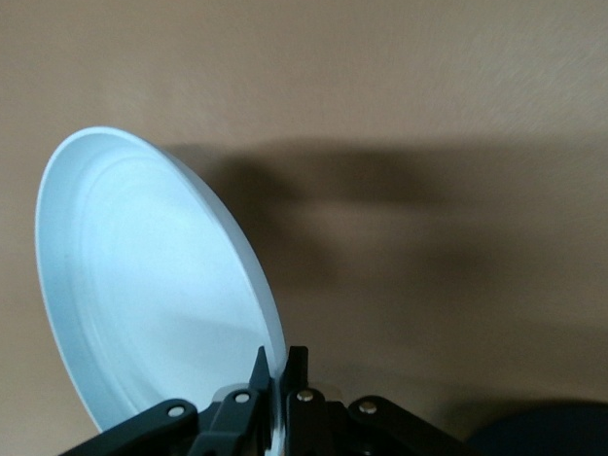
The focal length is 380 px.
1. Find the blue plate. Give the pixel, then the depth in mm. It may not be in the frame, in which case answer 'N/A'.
(151, 287), 211mm
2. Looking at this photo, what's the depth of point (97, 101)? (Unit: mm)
272mm
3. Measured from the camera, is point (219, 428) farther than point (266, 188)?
No
